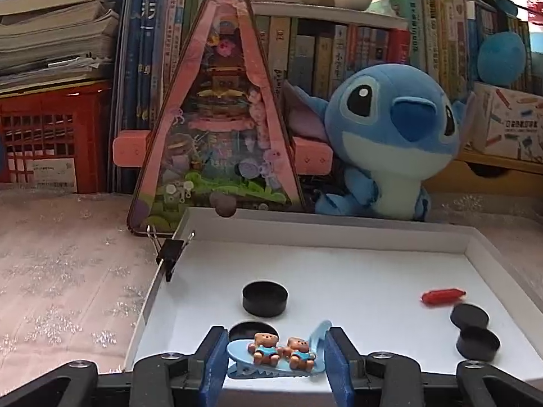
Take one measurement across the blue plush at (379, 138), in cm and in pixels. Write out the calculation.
Physical size ~ 15.5 cm
Edge pixels: (363, 70), (398, 218)
Size in pixels = sqrt((398 - 363)**2 + (218 - 70)**2) = 152 px
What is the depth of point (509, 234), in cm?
47.2
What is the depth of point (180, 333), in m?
0.27
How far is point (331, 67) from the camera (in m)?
0.50
